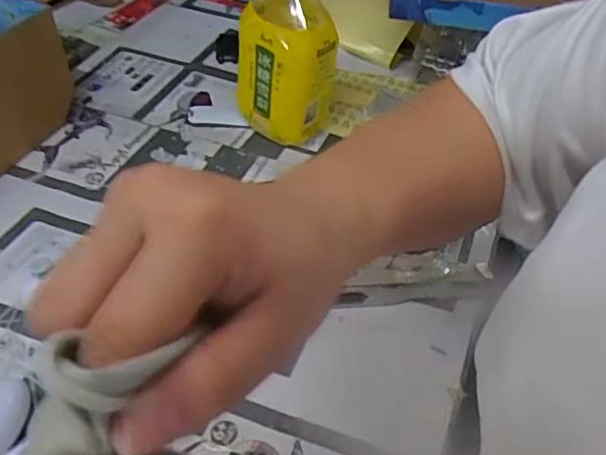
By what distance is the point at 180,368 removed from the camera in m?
0.14

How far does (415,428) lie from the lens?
0.43m

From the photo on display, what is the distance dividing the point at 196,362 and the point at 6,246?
0.49 metres

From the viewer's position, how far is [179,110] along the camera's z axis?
71.7cm

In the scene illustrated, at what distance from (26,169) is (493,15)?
0.54m

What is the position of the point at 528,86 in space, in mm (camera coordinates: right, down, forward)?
(109, -68, 269)

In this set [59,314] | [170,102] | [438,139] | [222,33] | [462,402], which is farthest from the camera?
[222,33]

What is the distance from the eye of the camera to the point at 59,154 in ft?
2.16

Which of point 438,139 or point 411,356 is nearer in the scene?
point 438,139

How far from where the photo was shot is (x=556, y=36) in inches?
10.52

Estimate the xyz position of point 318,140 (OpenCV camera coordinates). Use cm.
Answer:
(2.0, -10.3, 68.0)

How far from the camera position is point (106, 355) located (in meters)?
0.13

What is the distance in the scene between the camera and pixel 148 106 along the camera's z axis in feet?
2.37

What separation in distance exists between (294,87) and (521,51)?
0.35 metres

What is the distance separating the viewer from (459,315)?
1.631 ft

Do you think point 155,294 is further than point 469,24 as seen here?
No

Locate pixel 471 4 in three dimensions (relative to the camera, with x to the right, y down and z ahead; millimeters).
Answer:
(187, -246, 616)

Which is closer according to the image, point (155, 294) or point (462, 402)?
point (155, 294)

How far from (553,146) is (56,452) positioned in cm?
23.3

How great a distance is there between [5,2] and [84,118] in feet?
0.48

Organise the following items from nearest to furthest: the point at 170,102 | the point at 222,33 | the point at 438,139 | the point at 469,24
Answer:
the point at 438,139
the point at 469,24
the point at 170,102
the point at 222,33

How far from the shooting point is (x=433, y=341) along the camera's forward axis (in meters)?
0.48

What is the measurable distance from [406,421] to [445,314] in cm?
10.4
